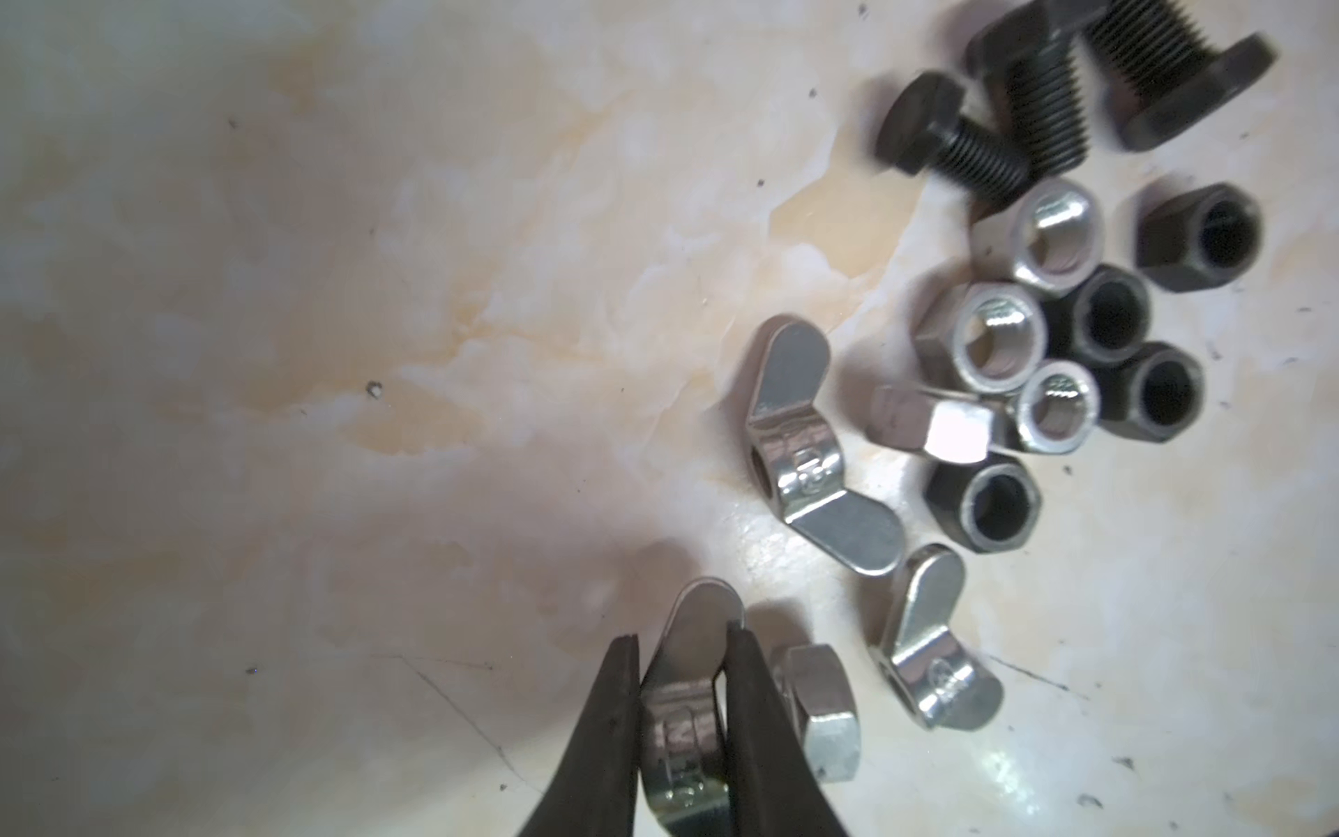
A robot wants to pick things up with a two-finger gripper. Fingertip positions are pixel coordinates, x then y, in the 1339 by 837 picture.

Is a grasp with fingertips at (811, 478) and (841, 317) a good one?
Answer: No

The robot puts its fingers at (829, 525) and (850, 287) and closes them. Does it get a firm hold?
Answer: No

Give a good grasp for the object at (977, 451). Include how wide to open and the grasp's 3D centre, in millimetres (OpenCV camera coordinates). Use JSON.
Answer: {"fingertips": [[879, 495], [918, 340]], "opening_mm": 36, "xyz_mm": [53, 4, 112]}

